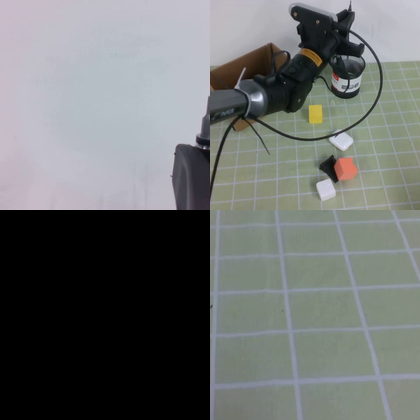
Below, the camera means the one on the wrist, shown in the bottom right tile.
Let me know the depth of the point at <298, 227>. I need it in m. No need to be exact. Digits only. 0.43
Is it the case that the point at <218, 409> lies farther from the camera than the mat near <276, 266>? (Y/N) N
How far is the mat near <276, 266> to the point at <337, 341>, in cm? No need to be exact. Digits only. 9
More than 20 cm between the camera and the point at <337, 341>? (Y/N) Y
